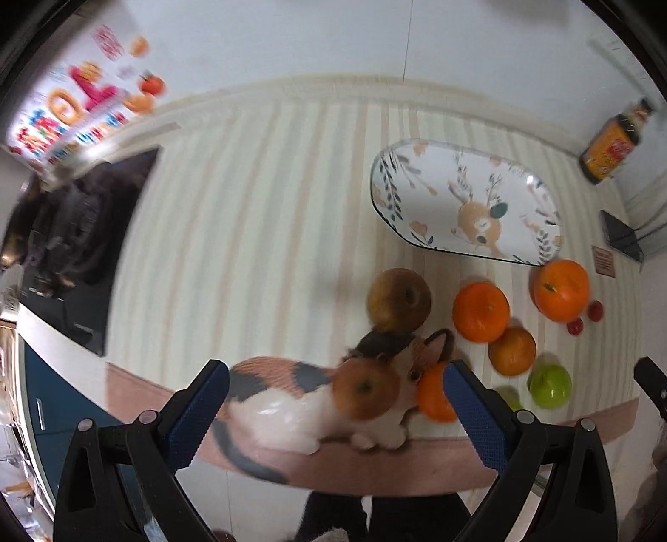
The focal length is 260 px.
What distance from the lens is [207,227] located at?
324 mm

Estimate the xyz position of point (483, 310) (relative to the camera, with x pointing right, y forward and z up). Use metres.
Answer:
(0.147, 0.224, -0.038)

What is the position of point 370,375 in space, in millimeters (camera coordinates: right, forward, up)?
(34, 226, -96)

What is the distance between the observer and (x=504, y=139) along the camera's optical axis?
33.6 cm

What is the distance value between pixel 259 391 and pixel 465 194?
0.349 m

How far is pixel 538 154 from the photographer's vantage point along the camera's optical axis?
0.325 m

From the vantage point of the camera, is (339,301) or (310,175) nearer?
(339,301)

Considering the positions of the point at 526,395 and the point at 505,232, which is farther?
the point at 505,232

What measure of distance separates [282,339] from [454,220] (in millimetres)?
246

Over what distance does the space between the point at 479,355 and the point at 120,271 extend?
0.524 meters

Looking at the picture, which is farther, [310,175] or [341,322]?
[310,175]

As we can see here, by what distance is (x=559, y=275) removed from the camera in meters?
0.218

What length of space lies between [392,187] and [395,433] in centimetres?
28.3

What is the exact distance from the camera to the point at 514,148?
12.97 inches

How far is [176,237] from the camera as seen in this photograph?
325 mm

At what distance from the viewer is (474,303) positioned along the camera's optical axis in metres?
0.232

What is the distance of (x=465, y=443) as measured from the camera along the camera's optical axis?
0.726 ft

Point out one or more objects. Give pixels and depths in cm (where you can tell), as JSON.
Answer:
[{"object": "empty oval deer-print plate", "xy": [465, 200], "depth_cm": 29.8}, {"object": "brown apple", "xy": [367, 391], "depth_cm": 21.2}, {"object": "gas stove", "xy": [78, 234]}]
